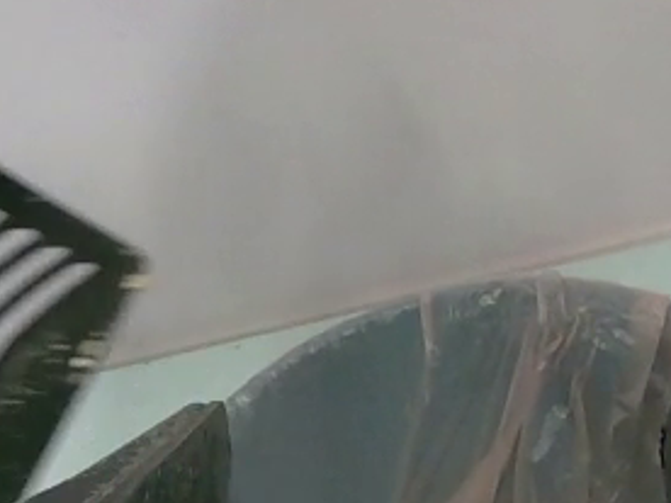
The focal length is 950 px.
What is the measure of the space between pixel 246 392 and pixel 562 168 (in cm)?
42.8

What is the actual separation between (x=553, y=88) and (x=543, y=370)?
38.0 cm

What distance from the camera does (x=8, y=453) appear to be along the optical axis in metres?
0.261

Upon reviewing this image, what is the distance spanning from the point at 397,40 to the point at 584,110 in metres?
0.146

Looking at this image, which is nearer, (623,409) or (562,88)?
(623,409)

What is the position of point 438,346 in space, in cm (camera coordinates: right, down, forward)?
(3.9, 3.6, 35.5)

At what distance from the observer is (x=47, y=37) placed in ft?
2.182

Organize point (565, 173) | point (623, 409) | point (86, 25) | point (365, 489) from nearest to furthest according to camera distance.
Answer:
point (623, 409) → point (365, 489) → point (86, 25) → point (565, 173)

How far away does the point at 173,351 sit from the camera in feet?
2.765

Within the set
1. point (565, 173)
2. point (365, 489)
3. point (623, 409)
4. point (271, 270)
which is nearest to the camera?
point (623, 409)

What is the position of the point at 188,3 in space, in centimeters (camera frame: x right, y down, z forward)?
(-9.4, -16.0, 64.6)

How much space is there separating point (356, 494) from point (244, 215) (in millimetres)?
400

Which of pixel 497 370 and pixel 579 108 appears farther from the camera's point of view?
pixel 579 108

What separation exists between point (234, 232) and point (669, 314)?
0.493 metres

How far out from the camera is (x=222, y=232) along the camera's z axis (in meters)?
0.763

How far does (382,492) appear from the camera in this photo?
1.247 ft

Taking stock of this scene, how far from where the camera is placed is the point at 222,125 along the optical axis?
0.703 metres

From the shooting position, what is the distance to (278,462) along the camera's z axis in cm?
36.5

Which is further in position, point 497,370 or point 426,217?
point 426,217

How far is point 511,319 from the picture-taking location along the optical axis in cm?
34.0

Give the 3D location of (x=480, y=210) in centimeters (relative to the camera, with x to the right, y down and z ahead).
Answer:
(11.4, -3.2, 74.2)

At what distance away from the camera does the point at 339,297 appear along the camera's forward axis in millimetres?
803

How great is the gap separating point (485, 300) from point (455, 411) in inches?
1.84
